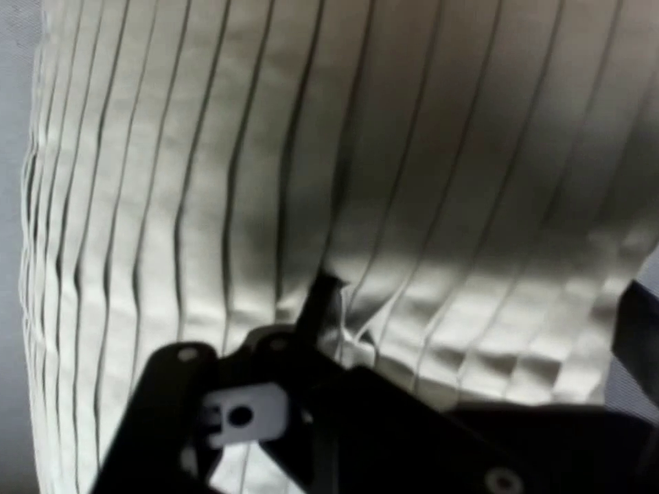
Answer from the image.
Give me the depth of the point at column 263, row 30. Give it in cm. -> 14.0 cm
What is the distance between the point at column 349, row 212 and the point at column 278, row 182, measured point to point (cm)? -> 2.2 cm
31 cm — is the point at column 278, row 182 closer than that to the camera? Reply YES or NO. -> YES
